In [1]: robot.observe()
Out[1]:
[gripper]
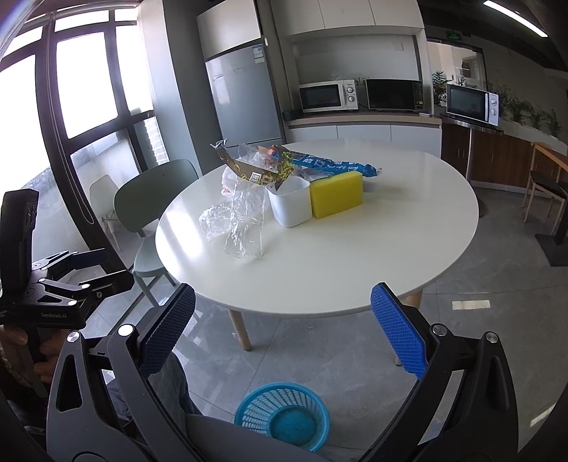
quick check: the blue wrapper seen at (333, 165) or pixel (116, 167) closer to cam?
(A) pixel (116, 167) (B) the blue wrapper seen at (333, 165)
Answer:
(B) the blue wrapper seen at (333, 165)
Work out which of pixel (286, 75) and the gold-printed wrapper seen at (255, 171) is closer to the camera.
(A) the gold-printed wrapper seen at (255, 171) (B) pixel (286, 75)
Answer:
(A) the gold-printed wrapper seen at (255, 171)
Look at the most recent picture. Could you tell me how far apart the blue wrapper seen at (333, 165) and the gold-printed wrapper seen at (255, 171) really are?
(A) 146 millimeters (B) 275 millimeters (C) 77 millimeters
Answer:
(A) 146 millimeters
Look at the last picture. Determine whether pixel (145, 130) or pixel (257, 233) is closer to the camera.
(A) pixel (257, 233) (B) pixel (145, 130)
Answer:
(A) pixel (257, 233)
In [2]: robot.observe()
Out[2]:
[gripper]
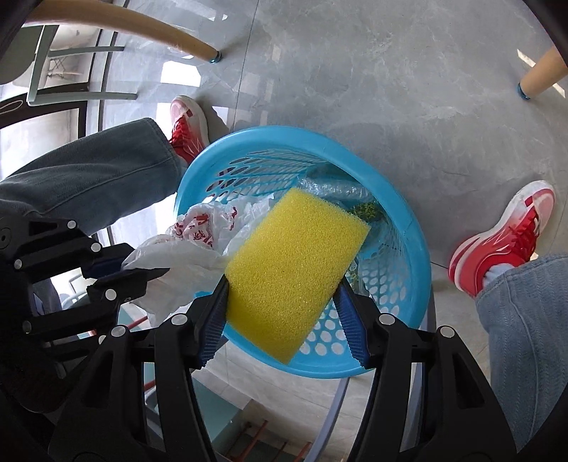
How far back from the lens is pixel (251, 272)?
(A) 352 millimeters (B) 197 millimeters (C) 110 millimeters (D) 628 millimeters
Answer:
(C) 110 millimeters
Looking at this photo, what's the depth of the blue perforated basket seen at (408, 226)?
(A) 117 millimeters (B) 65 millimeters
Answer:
(A) 117 millimeters
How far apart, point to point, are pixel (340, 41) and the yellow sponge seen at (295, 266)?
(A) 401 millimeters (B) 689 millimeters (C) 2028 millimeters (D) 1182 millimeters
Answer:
(A) 401 millimeters
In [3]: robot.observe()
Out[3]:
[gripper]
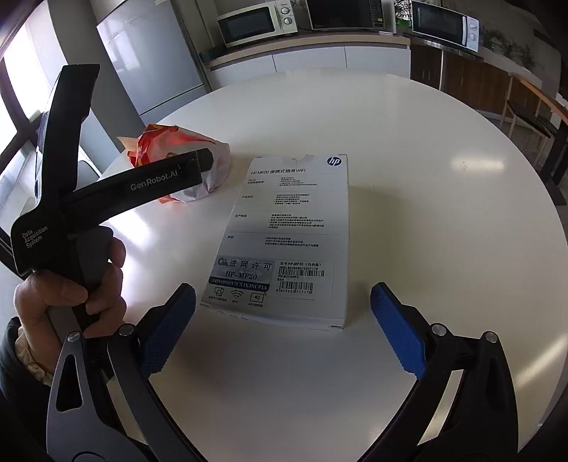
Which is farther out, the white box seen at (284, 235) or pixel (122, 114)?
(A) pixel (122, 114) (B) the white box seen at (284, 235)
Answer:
(A) pixel (122, 114)
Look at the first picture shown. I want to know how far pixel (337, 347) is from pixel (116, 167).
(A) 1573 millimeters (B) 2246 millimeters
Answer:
(B) 2246 millimeters
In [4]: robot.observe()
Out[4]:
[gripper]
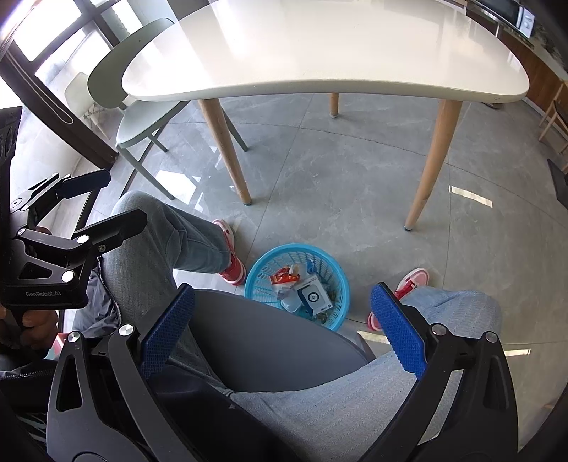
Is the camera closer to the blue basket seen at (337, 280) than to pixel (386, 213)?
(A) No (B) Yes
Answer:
(B) Yes
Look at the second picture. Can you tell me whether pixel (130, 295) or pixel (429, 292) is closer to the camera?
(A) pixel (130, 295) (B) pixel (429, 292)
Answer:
(A) pixel (130, 295)
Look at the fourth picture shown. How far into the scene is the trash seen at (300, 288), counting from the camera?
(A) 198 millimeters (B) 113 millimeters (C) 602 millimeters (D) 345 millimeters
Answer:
(C) 602 millimeters
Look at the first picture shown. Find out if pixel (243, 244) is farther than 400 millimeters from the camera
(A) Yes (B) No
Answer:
(B) No
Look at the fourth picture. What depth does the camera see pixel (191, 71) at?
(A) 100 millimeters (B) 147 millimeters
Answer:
(B) 147 millimeters
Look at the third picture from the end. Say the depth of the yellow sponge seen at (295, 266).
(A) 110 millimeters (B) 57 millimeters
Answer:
(A) 110 millimeters
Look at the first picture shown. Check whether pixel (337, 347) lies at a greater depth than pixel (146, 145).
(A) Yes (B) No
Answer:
(B) No
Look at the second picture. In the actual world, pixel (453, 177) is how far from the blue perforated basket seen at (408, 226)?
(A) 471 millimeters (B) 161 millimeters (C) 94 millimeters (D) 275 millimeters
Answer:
(D) 275 millimeters
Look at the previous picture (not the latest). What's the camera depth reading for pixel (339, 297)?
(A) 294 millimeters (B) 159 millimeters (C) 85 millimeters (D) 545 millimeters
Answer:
(C) 85 millimeters
